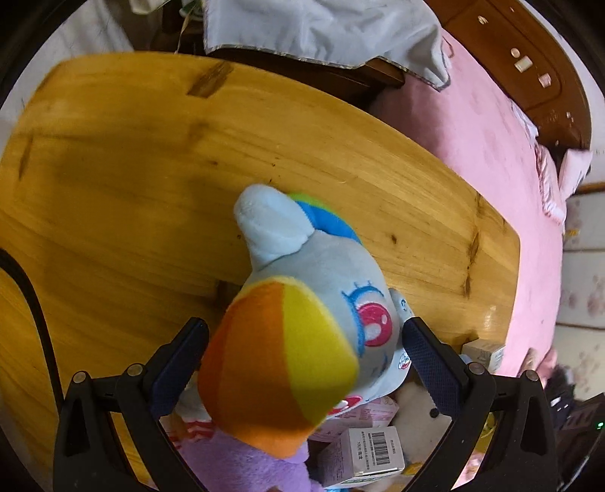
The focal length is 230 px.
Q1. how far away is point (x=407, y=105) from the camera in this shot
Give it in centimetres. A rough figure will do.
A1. 40 cm

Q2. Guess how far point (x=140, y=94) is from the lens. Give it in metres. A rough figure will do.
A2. 0.11 m

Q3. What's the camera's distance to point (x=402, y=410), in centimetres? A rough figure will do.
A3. 13 cm

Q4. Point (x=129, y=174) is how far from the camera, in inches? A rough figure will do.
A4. 4 in

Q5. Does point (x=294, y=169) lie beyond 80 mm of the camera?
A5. yes

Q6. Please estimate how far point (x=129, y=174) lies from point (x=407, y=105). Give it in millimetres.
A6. 526 mm

